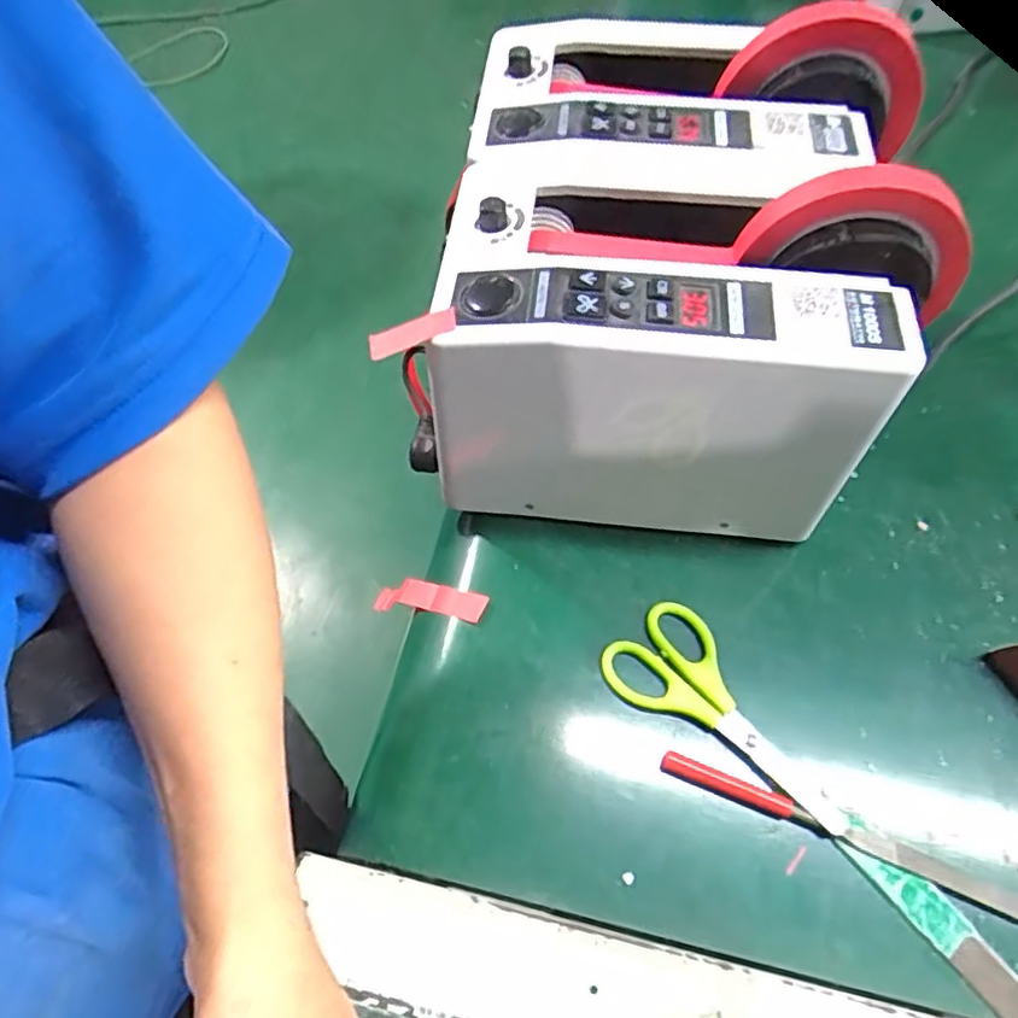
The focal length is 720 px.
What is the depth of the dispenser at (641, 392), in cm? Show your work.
Edges: (368, 354), (922, 347)
True size ≈ 29.5 cm
Size in pixels = √((922 − 368)² + (354 − 347)²) = 554 px
Depth = focal length × true size ÷ size in pixels = 720 × 29.5 ÷ 554 = 38.3 cm
